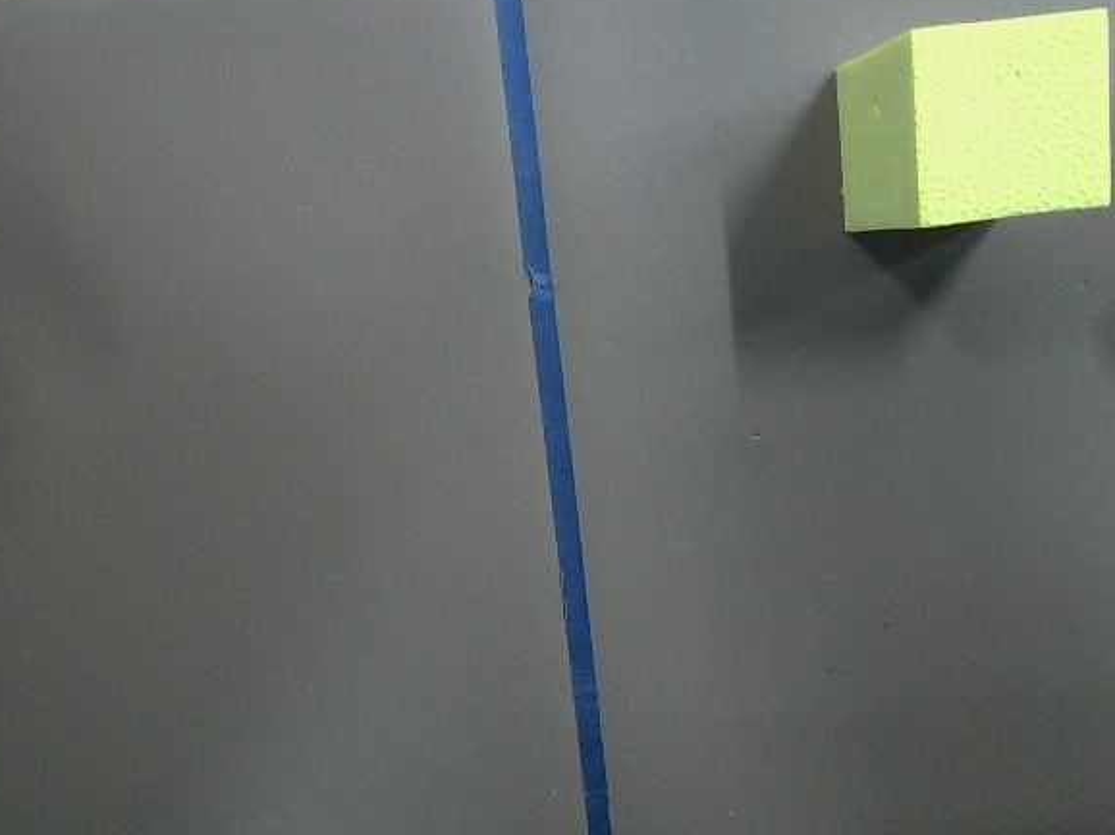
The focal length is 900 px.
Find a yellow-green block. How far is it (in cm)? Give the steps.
Location: (977, 124)
Endpoints: (965, 24), (986, 219)
Size in the image = √((986 - 965)² + (219 - 24)²) = 196 px
True size ≈ 5.9 cm
Depth = focal length · true size / size in the image = 900 · 5.9 / 196 = 27.1 cm
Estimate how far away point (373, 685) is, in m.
0.362
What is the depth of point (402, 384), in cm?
34.4
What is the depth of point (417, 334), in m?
0.341
